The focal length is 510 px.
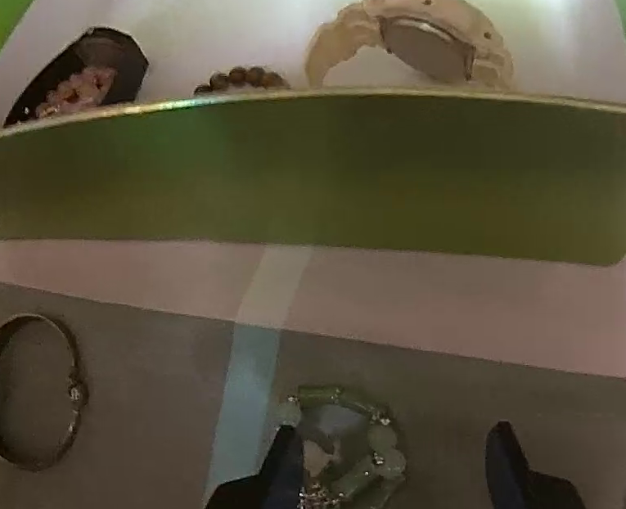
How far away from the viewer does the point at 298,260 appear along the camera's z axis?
0.16 m

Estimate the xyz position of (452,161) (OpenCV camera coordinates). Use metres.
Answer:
(0.030, -0.021, 0.105)

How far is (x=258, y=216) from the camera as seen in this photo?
148mm

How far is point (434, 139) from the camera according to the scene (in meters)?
0.10

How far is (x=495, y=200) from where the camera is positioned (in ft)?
0.38

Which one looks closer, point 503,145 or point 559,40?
point 503,145

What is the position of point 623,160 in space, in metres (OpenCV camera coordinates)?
(0.063, -0.021, 0.089)

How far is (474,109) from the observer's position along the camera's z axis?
0.286 ft

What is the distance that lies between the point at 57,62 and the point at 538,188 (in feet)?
0.71

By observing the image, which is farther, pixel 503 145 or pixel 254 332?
pixel 254 332

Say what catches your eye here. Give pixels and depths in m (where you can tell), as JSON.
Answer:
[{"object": "cream watch", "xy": [414, 39], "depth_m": 0.155}, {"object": "green bead bracelet", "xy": [357, 465]}]

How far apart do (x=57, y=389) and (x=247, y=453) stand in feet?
0.27

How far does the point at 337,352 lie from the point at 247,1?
0.578 ft

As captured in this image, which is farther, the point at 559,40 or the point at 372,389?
the point at 559,40

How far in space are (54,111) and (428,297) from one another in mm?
198

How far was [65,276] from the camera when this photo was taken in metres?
0.19

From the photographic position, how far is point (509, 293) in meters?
0.14

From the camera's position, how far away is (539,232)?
0.13 metres
